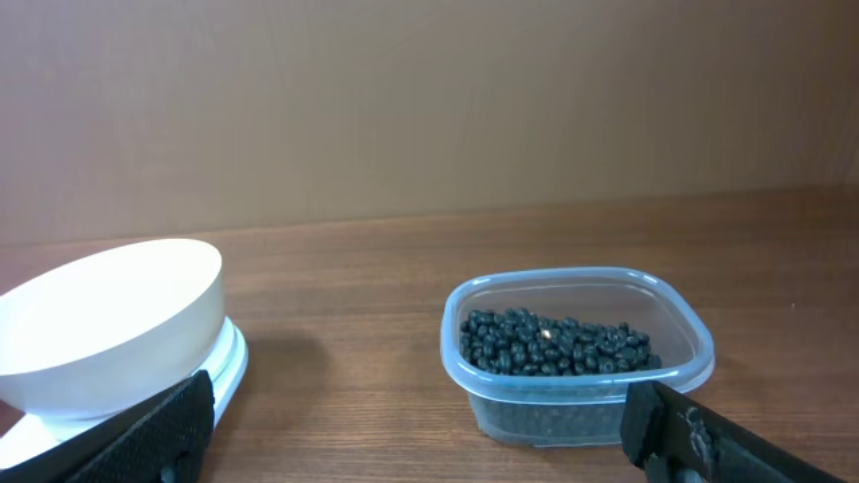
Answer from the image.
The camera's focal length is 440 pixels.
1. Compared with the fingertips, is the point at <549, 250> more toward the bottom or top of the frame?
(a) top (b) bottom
(a) top
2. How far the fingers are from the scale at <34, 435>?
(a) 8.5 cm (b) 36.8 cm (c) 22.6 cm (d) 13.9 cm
(b) 36.8 cm
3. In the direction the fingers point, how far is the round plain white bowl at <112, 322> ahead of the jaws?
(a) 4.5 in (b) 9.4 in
(b) 9.4 in
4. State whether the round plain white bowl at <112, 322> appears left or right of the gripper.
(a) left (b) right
(a) left
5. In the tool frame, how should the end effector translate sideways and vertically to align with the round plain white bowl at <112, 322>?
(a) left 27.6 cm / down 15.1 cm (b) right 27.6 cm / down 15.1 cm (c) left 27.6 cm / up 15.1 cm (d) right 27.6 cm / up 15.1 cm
(a) left 27.6 cm / down 15.1 cm
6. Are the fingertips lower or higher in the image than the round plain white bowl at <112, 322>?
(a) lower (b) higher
(a) lower
